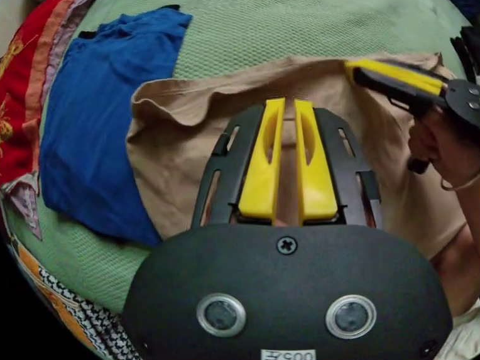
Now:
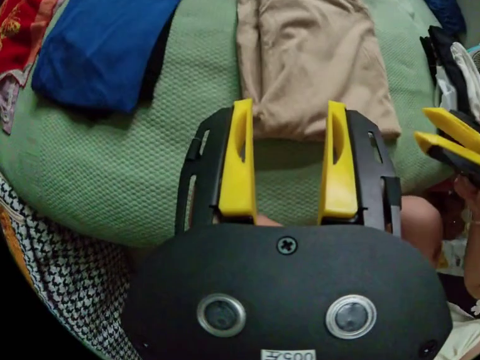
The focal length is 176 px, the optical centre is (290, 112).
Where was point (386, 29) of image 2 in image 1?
[418, 41]
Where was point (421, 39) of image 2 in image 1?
[452, 40]
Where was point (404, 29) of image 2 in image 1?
[434, 35]
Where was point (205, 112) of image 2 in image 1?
hidden
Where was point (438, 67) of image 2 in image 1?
[478, 76]
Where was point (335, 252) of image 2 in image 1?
on the gripper
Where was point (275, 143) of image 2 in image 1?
hidden
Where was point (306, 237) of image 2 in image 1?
on the gripper
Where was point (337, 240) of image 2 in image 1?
on the gripper
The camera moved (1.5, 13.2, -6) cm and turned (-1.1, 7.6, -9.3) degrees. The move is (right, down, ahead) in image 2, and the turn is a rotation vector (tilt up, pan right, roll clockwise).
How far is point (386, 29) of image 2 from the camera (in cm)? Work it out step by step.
Same point in image 1: (418, 41)
Lens distortion: too large to triangulate
Depth ≈ 50.3 cm
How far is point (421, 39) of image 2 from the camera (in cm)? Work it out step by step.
Same point in image 1: (452, 40)
Lens distortion: too large to triangulate
Depth ≈ 59.0 cm
